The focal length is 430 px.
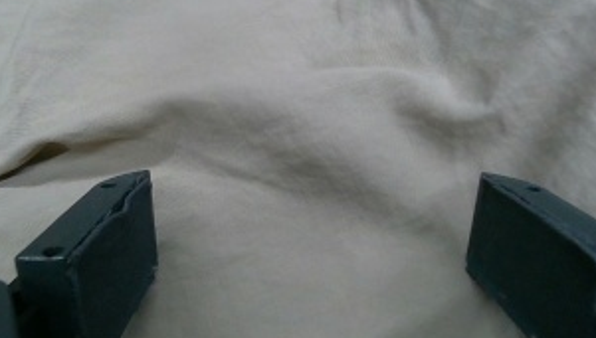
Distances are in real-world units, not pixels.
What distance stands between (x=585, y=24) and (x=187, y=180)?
11.7 centimetres

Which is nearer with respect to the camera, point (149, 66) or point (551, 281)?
point (551, 281)

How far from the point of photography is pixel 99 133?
117 millimetres

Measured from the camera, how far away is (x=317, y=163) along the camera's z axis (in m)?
0.10

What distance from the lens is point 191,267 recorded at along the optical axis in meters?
0.09

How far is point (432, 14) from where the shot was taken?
13.5 cm

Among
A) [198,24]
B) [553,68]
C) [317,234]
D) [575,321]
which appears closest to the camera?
[575,321]

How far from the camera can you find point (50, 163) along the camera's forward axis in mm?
113

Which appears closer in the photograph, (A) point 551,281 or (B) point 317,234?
(A) point 551,281

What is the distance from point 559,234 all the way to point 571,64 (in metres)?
0.07

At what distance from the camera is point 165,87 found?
0.12 meters

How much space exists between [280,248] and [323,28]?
0.07 metres

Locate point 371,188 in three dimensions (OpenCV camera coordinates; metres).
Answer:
(0.016, 0.005, 0.099)

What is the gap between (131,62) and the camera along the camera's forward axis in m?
0.13

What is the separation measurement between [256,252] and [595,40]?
0.11 m

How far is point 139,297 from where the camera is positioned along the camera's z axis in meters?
0.08

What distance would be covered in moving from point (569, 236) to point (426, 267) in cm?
3.0

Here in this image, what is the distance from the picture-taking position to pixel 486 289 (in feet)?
0.29

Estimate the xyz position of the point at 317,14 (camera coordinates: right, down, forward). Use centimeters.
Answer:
(0.6, -5.0, 13.9)

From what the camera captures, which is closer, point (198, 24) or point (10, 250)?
point (10, 250)

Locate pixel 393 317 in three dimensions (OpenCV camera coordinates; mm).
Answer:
(19, 30, 87)

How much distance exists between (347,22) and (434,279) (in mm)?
82

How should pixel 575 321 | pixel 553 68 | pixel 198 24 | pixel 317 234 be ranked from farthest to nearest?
pixel 198 24 > pixel 553 68 > pixel 317 234 > pixel 575 321
